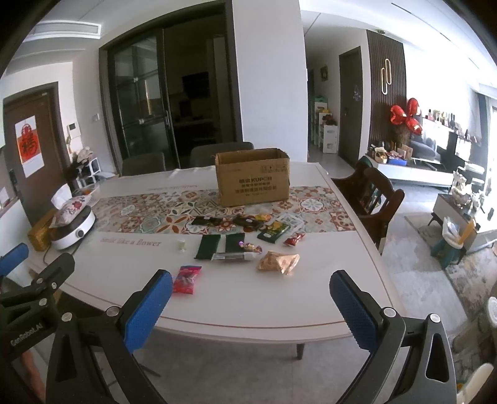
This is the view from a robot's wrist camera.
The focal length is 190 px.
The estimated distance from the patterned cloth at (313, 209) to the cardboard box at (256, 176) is 211 millimetres.
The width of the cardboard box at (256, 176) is 226 millimetres.
